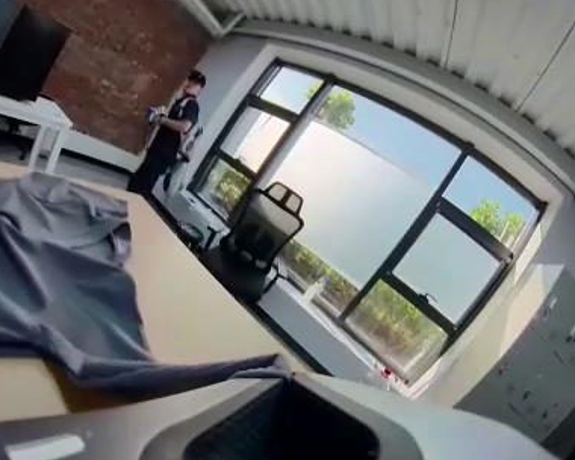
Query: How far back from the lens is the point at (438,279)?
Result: 1.79 m
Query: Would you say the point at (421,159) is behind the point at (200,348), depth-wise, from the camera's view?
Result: yep
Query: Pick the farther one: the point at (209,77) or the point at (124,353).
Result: the point at (209,77)
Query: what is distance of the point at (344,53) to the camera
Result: 2.09 m
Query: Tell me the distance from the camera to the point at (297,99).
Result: 2.65 m
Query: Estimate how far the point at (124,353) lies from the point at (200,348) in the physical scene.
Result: 0.15 m
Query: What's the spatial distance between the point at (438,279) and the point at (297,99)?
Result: 2.52 m
